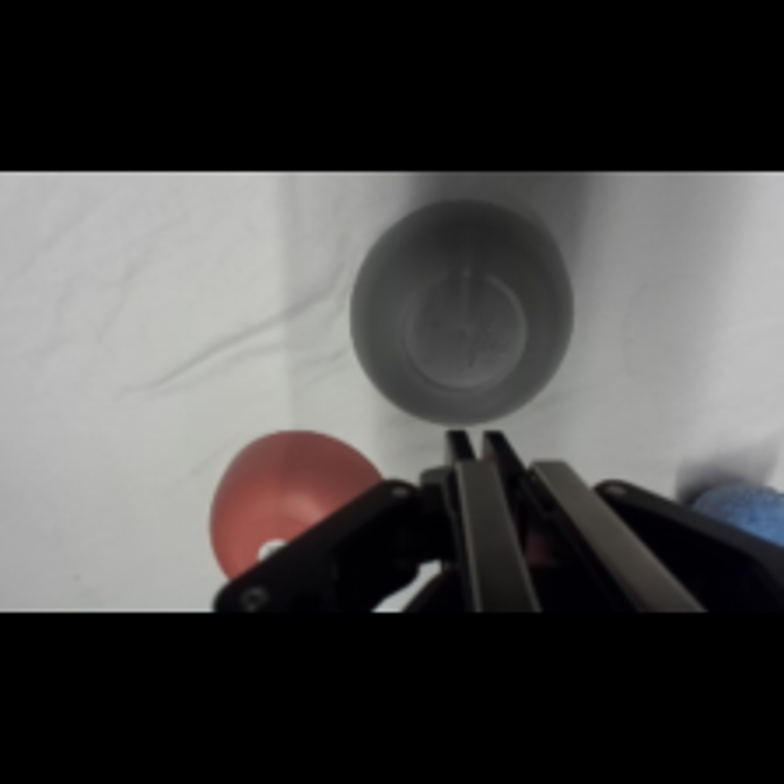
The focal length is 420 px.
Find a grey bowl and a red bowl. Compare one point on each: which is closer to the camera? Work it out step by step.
Grey bowl: pixel (463, 313), depth ≈ 28.3 cm
Red bowl: pixel (281, 484), depth ≈ 35.3 cm
Compare the depths: 28.3 < 35.3
Answer: grey bowl
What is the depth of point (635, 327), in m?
0.336
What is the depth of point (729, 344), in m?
0.334
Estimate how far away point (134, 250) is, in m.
0.352
